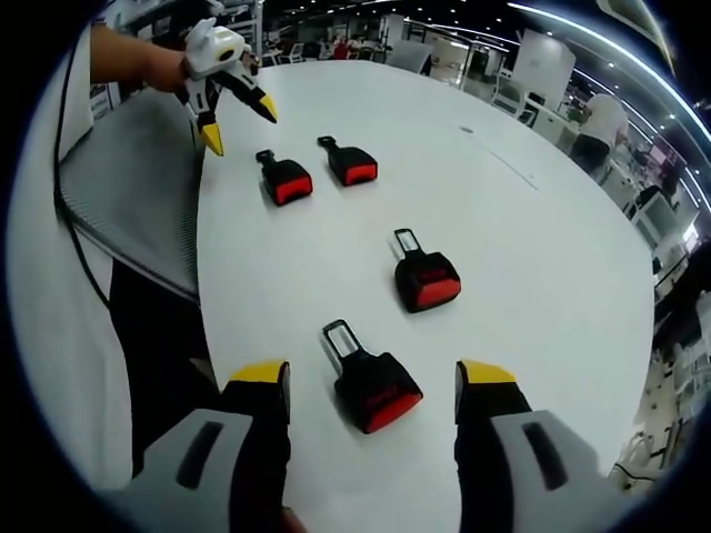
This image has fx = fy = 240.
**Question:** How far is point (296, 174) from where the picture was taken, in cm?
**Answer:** 26.0 centimeters

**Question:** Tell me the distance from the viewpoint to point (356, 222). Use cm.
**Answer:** 27.0 centimeters

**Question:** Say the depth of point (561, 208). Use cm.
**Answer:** 40.1 centimeters

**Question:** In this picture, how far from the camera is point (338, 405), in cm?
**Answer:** 15.4 centimeters

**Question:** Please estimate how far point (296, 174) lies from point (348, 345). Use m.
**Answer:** 0.202 meters

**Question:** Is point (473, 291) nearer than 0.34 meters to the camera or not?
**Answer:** yep

